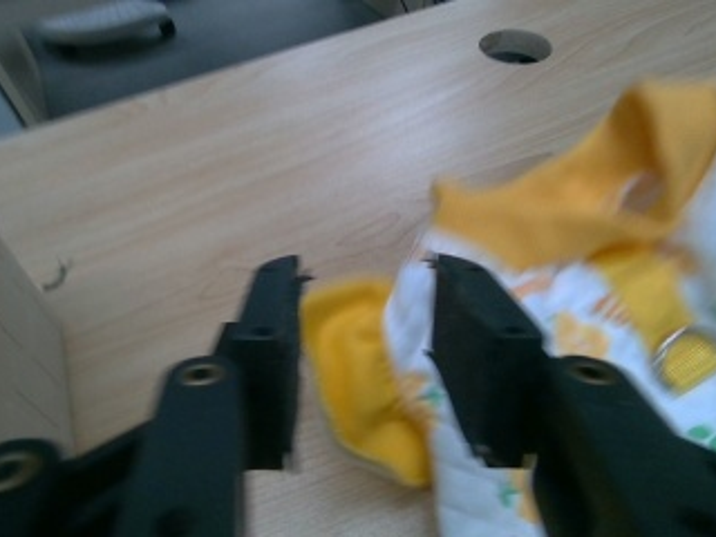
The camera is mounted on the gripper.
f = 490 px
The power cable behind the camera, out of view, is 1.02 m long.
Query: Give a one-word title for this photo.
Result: Laundry
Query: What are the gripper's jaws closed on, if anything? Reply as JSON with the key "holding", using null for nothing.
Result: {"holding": null}
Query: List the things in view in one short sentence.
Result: A printed cloth item with a metal ring on it, a wood-grain desktop with a round hole, and black gripper fingers are in view.
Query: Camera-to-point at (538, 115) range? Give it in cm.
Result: 29.5 cm.
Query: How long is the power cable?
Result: 1.02 m
